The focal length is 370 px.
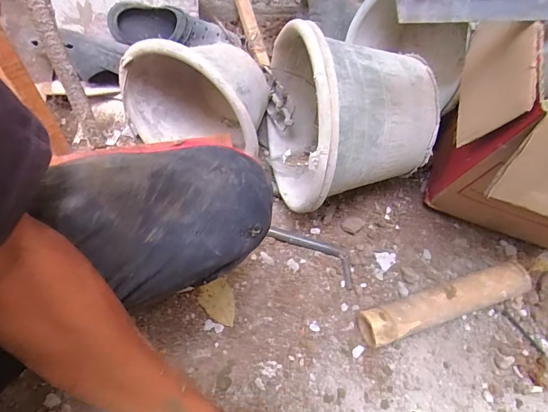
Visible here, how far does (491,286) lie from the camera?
1.959 feet

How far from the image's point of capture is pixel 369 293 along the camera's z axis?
0.645m

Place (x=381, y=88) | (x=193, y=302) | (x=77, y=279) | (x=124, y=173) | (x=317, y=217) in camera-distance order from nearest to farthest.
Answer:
(x=77, y=279)
(x=124, y=173)
(x=381, y=88)
(x=193, y=302)
(x=317, y=217)

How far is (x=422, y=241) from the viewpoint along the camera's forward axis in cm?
68.8

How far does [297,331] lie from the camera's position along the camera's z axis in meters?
0.607

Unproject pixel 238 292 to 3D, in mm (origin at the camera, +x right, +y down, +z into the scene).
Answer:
(-63, 151, 638)

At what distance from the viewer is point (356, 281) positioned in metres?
0.653

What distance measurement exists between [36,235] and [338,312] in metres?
0.483

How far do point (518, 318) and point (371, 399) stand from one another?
11.84 inches

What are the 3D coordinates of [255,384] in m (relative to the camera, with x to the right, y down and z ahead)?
(-0.028, 0.274, 0.563)

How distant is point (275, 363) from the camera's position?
0.579 m

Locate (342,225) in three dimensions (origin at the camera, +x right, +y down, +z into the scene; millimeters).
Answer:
(130, 36, 692)

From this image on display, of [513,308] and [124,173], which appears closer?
[124,173]

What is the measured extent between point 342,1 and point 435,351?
24.82 inches

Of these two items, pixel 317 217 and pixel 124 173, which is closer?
pixel 124 173

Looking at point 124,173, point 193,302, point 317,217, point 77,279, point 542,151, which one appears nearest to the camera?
point 77,279

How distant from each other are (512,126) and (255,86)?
0.392 metres

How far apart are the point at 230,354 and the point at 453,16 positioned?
54.6 cm

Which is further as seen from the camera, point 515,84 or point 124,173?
point 515,84

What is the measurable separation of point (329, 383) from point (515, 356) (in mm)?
313

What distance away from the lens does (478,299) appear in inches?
23.30

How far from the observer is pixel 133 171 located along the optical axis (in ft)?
1.075

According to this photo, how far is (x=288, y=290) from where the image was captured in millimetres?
650
